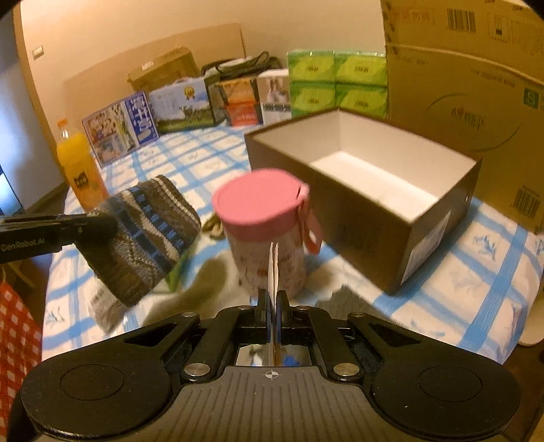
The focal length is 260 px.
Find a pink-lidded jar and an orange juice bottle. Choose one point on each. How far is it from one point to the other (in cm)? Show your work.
Pink-lidded jar: pixel (261, 207), depth ≈ 23.5 cm
Orange juice bottle: pixel (76, 160), depth ≈ 45.9 cm
Offset across the image ≈ 47.9 cm
Depth offset = 45.9 − 23.5 = 22.4 cm
Total distance = √(offset across the image² + depth offset²) = √(47.9² + 22.4²) = 52.9 cm
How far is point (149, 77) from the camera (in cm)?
121.5
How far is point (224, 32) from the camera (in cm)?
145.2
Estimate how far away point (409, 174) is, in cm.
44.3
